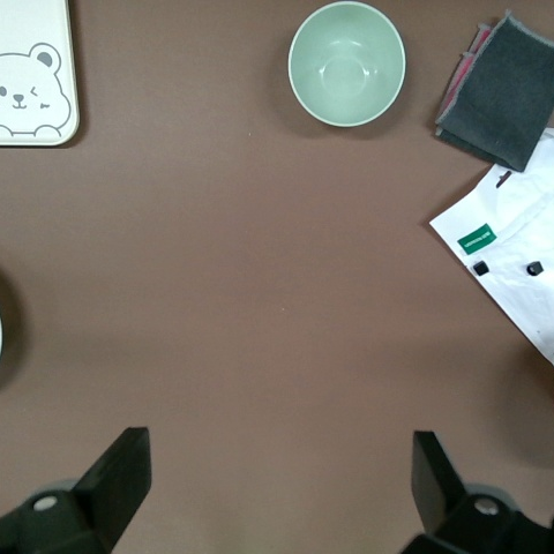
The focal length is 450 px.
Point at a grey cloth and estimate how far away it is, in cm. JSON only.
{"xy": [498, 114], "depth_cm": 49.5}
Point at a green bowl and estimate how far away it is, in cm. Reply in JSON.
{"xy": [346, 54], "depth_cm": 48.7}
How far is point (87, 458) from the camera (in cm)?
60.6
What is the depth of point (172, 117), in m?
0.51
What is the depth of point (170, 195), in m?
0.53
